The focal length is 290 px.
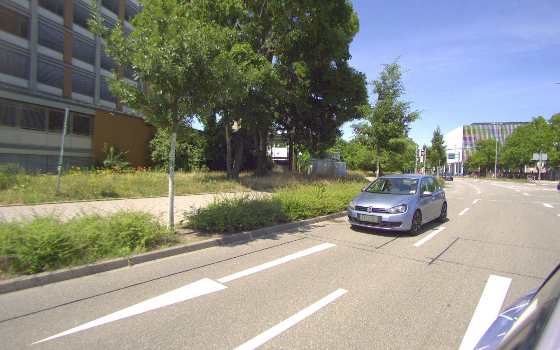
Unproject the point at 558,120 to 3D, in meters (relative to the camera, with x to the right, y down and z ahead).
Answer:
(76.11, -13.37, 78.06)

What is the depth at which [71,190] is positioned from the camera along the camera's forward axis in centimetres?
1060

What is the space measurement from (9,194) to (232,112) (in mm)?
9382

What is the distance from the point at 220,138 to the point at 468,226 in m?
22.5

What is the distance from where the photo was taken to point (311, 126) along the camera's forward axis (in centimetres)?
1980

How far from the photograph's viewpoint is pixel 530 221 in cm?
897

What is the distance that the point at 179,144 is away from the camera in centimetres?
2489

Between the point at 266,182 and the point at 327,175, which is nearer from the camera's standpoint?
the point at 266,182

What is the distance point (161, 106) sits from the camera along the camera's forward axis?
5.84 m

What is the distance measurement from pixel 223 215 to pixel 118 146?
19167 mm

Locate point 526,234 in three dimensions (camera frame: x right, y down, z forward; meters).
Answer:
(6.16, 1.49, 7.14)

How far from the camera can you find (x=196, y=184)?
601 inches

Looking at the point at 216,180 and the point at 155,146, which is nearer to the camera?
the point at 216,180

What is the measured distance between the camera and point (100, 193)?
10.8m

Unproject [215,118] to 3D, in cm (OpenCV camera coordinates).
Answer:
(-362, -302, 1726)

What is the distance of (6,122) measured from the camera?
15882mm

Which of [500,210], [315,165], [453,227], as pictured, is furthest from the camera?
[315,165]

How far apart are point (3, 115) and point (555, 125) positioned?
11135cm

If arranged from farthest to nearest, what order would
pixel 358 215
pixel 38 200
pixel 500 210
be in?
pixel 500 210 > pixel 38 200 > pixel 358 215

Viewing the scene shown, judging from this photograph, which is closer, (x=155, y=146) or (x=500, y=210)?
(x=500, y=210)

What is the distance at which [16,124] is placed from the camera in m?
16.3

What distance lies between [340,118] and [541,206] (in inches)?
422

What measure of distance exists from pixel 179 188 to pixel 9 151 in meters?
10.7
